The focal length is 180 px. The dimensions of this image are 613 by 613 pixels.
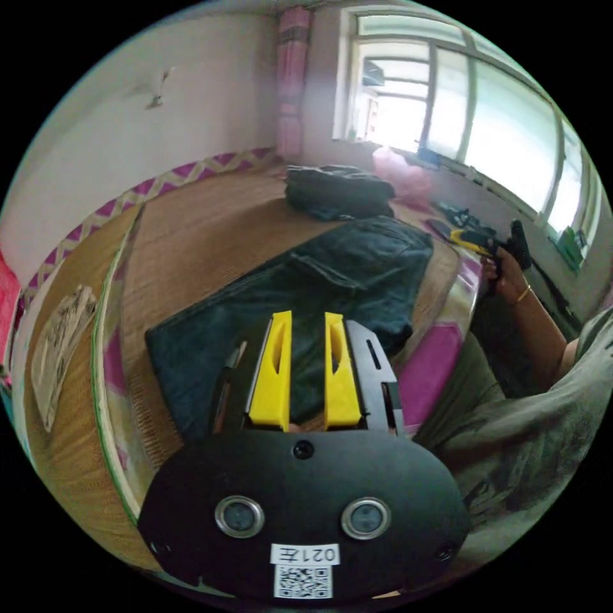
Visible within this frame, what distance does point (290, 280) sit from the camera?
0.33 m

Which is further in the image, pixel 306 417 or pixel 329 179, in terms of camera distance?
pixel 329 179

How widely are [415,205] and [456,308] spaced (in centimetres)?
72.3

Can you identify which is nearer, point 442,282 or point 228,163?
point 442,282

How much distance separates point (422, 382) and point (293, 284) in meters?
0.27

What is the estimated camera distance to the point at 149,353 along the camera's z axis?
0.22 metres

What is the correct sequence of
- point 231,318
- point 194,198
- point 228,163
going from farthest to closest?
point 228,163 → point 194,198 → point 231,318

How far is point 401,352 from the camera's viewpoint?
25.5cm

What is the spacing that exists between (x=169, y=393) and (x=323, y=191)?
62.7cm

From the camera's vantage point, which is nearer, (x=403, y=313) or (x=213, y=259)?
(x=403, y=313)

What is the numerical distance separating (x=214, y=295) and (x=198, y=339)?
0.314 ft

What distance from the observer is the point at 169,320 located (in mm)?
266

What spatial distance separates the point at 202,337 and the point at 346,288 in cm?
25.0

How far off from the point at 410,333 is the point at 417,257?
21.6 centimetres

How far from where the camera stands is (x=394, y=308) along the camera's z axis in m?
0.29

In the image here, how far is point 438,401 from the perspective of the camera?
8.16 inches

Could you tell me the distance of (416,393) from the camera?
22.1 cm

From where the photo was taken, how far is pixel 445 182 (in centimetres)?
72.1

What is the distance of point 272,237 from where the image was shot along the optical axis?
44.2 cm

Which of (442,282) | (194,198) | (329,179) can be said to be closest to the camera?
(442,282)

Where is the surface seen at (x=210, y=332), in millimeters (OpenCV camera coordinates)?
(-151, 33, 253)

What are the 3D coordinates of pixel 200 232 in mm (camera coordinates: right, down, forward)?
(-345, -253, 480)

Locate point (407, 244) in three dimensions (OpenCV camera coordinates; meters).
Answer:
(0.244, -0.165, 0.389)
